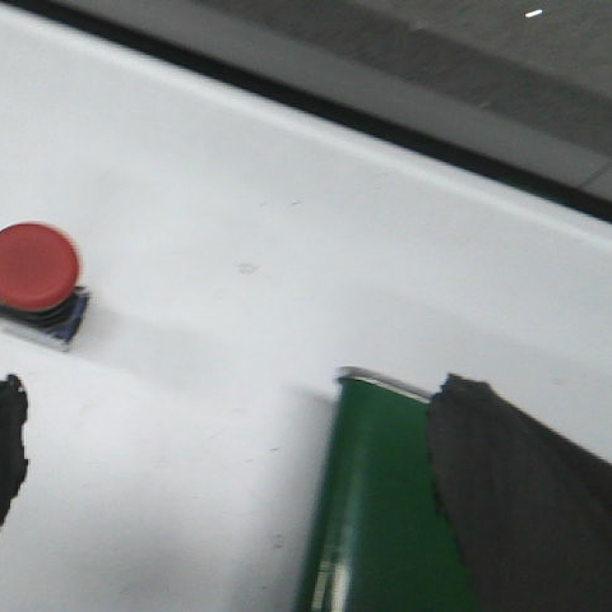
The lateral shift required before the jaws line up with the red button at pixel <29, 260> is 7.9 cm left.
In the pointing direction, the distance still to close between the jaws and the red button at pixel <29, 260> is 14.2 cm.
